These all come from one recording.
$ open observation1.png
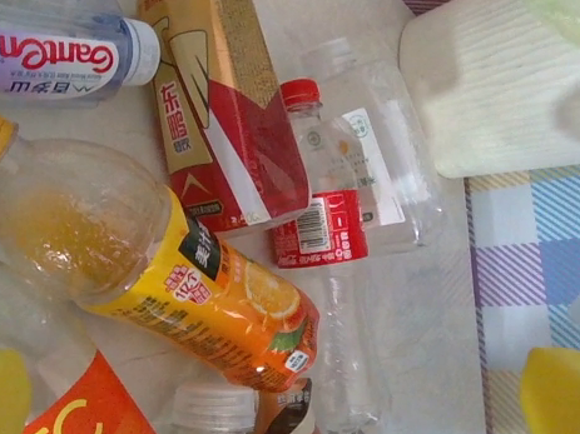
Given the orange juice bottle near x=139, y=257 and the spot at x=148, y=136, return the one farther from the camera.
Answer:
Looks like the spot at x=148, y=136.
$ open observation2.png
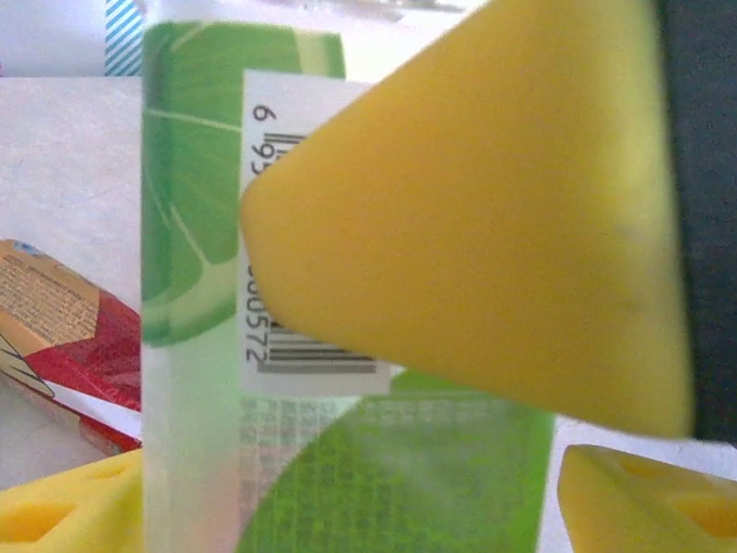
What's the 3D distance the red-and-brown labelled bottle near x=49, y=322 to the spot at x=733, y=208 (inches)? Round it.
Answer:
Around 11 inches.
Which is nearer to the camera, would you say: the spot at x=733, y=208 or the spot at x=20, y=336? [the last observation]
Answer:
The spot at x=733, y=208 is nearer.
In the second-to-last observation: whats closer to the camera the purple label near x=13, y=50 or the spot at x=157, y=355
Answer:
Pretty sure it's the purple label near x=13, y=50.
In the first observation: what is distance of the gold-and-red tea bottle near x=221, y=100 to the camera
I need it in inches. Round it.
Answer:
That's 10 inches.
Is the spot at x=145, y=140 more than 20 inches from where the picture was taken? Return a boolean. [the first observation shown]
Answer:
False
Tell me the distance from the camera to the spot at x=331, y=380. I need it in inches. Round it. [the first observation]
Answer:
I'd say 13 inches.
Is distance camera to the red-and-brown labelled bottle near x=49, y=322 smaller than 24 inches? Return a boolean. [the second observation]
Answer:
True
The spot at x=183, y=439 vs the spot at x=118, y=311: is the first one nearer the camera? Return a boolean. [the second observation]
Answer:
True
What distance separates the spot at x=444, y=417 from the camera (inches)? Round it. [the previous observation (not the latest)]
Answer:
About 21 inches from the camera.
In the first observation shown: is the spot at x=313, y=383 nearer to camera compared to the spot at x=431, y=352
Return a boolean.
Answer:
True
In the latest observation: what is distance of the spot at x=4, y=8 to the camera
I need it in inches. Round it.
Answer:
The camera is 16 inches from the spot at x=4, y=8.
